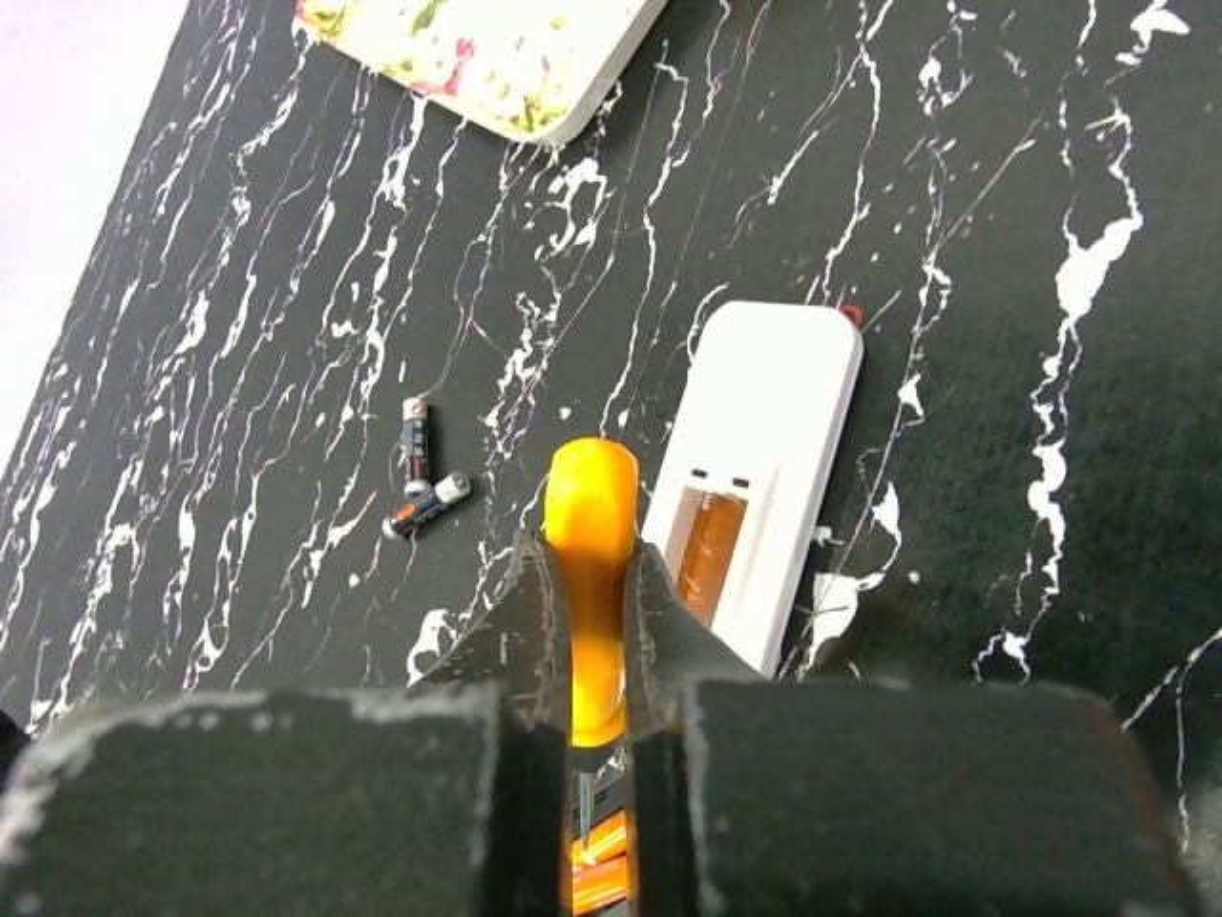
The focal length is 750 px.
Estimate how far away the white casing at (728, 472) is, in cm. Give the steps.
True size ≈ 4.8 cm
Endpoints: (665, 455), (821, 498)
Apparent size = √((821 − 665)² + (498 − 455)²) = 162 px
Distance from the camera = focal length × true size ÷ apparent size = 750 × 4.8 ÷ 162 = 22.2 cm
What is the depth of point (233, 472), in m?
0.402
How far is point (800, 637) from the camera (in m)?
0.209
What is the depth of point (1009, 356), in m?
0.196
